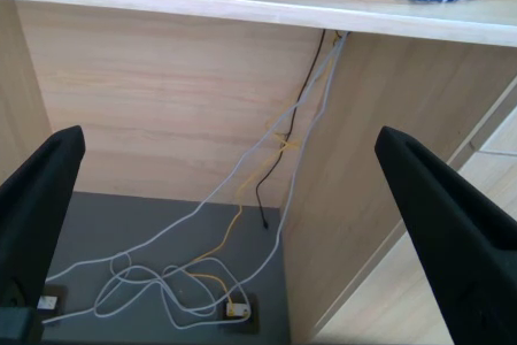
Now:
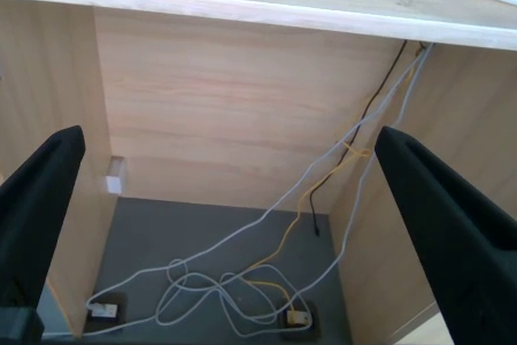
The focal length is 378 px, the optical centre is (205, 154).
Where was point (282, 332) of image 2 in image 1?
[220, 324]
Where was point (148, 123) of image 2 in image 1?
[87, 116]
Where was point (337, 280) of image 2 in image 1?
[282, 273]
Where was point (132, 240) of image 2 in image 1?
[78, 233]
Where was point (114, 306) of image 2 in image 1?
[53, 298]
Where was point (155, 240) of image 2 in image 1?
[101, 233]
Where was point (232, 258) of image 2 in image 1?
[177, 251]
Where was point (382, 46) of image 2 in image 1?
[304, 36]
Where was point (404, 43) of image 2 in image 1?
[323, 32]
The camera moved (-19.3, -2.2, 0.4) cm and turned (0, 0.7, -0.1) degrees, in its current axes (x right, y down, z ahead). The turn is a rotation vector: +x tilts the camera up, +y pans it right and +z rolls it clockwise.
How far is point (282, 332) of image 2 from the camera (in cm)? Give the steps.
Same point in image 1: (220, 324)
Lens distortion: small
Corrected for the turn = (220, 324) rotated by (0, -0.7, 0.1) degrees = (215, 324)
Disparity in x = 215 - 282 = -67 px
Pixels from centre = 215 - 205 = 10 px
Depth = (focal length × move right - pixels from centre × move ahead) / disparity = (378 × (-19.3) - 10 × 0.4) / (-67) = (-7295.4 - 4) / (-67) = -7299.4 / (-67) = 108.9 cm
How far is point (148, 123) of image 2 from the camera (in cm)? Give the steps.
Same point in image 1: (87, 116)
Lens distortion: small
Corrected for the turn = (87, 116) rotated by (0, -0.7, 0.1) degrees = (82, 116)
Disparity in x = 82 - 148 = -66 px
Pixels from centre = 82 - 205 = -123 px
Depth = (focal length × move right - pixels from centre × move ahead) / disparity = (378 × (-19.3) - (-123) × 0.4) / (-66) = (-7295.4 - (-49.2)) / (-66) = -7246.2 / (-66) = 109.8 cm
